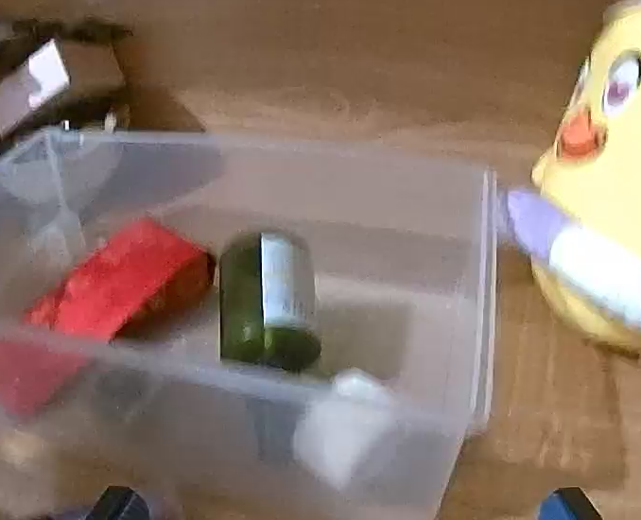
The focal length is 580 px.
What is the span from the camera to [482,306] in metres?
0.18

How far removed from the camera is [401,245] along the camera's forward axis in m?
0.30

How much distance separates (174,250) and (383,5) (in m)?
0.20

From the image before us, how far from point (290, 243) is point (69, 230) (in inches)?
6.78

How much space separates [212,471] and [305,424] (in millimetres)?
55

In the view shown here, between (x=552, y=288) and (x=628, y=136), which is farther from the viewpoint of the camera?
(x=552, y=288)

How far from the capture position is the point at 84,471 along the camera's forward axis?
0.703 feet

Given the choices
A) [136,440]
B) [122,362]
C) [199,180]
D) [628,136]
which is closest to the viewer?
[122,362]

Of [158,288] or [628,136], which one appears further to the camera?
[158,288]

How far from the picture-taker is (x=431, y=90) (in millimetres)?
361

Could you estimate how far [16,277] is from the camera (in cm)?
30.4

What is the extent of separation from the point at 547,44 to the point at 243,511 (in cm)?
30.7

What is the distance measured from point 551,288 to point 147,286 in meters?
0.19

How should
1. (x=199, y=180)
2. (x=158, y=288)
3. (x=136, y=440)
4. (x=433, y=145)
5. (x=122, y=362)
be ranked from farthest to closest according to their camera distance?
(x=433, y=145) → (x=199, y=180) → (x=158, y=288) → (x=136, y=440) → (x=122, y=362)

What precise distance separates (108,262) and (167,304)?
0.04 meters

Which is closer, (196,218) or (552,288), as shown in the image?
(552,288)

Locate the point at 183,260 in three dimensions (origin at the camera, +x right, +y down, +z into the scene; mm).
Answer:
(-67, -1, 284)

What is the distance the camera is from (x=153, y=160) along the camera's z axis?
0.31 meters

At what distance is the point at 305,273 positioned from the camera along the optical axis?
0.25m

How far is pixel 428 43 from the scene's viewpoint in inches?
13.61

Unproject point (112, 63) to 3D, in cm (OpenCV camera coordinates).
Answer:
(-15.2, -14.9, 39.7)

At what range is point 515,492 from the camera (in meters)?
0.21

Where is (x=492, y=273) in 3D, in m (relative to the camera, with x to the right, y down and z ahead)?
(0.060, 0.004, 0.198)
